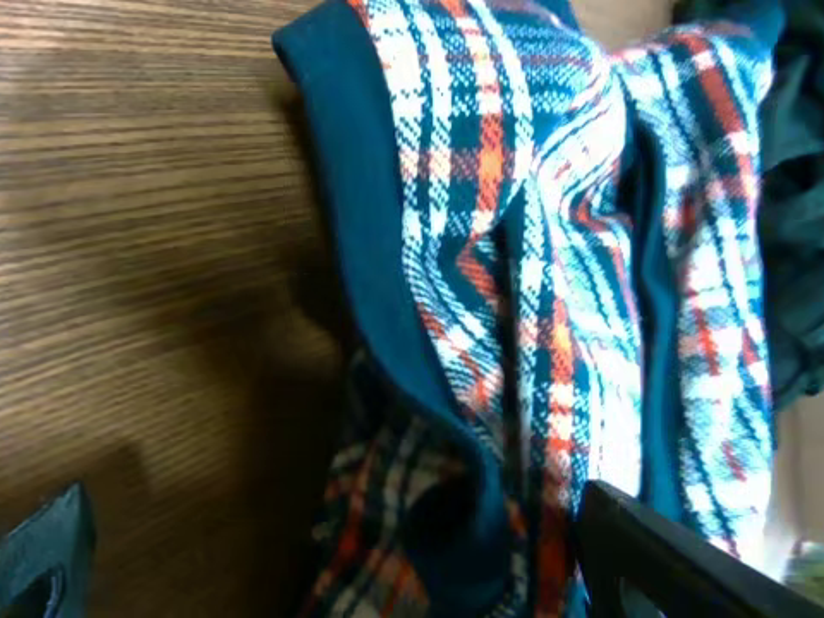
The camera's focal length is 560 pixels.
- Looking at the image, how far left or right of the fingertips is the plaid garment seen at (515, 102)?
- Right 1.4 in
- How far back from the lens is the plaid garment seen at (515, 102)?
- Approx. 4.2 in
- Determine the vertical component, in the gripper camera image, of the plaid garment seen at (515, 102)'s offset from the gripper's pointing line.
- Up 2.4 in
